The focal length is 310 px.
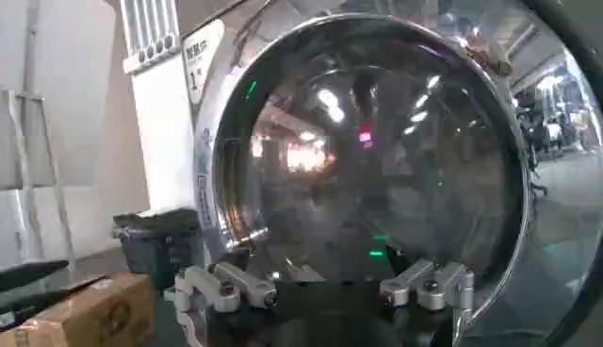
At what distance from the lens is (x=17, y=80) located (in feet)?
4.566

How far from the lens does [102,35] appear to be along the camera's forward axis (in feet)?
5.566

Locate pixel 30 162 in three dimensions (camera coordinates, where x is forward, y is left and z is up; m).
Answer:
(1.500, 1.335, 0.082)

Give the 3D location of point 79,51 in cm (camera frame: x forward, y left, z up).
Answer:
(160.9, 117.7, 66.7)

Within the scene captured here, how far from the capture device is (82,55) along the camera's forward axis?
1624mm

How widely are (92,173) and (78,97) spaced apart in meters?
0.443

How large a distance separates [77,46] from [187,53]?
143.5cm

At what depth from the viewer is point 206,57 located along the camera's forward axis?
22.64 inches

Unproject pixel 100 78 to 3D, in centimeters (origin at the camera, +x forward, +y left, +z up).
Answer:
(175.2, 116.2, 57.1)

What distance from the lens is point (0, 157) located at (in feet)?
4.490

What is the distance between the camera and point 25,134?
1459mm

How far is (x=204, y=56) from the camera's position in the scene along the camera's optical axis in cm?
57.6

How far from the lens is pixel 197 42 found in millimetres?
580

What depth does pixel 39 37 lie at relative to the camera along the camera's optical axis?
142.6 centimetres

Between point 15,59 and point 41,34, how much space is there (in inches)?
6.65
